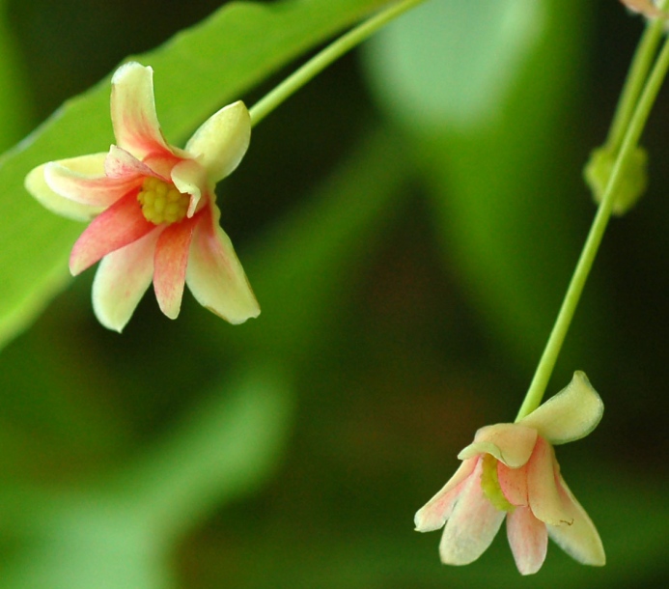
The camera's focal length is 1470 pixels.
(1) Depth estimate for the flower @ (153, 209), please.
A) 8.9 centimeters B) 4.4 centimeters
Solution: A
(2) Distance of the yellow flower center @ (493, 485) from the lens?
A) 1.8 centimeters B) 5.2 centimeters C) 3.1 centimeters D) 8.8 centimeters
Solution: D
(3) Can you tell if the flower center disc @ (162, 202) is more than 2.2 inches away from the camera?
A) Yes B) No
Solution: A
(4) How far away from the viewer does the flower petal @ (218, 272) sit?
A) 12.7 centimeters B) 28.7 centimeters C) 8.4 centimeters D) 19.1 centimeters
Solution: C
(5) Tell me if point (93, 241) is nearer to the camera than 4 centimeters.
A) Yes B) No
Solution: B
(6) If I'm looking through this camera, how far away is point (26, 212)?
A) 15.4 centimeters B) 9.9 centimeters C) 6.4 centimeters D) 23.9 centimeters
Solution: B
